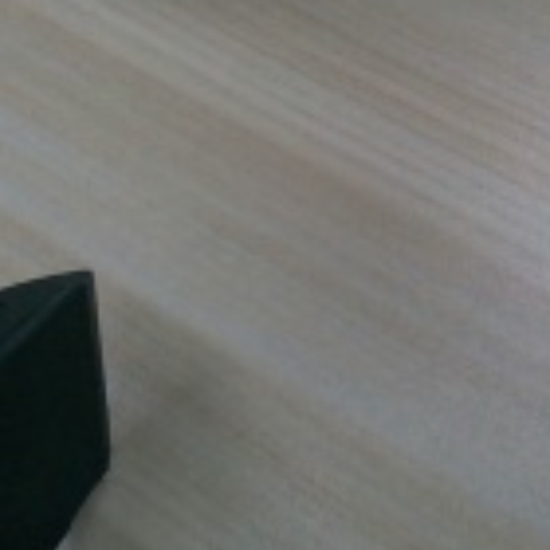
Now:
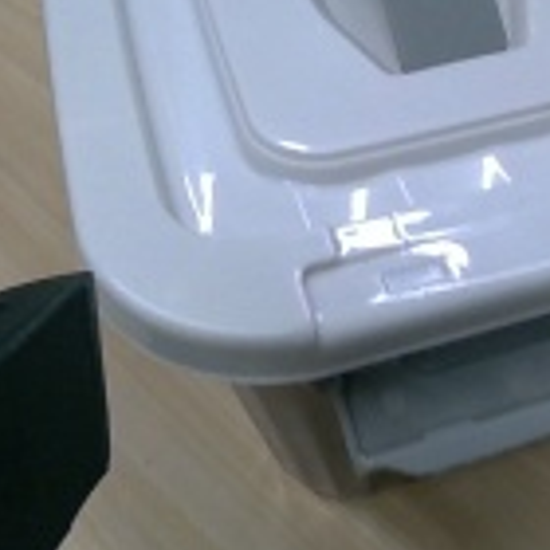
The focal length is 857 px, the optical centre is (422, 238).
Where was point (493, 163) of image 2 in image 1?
out of view
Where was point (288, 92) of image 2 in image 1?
out of view
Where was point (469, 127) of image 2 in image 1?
out of view
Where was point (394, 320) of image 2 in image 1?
out of view
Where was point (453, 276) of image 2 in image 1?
out of view
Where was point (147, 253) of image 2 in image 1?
out of view
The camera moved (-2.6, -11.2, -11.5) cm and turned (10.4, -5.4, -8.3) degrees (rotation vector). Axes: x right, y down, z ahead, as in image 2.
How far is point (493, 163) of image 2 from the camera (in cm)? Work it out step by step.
In image 1: out of view, so can't triangulate
Estimated depth ~ 17.3 cm
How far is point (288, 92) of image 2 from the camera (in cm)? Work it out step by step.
In image 1: out of view, so can't triangulate
Estimated depth ~ 18.0 cm
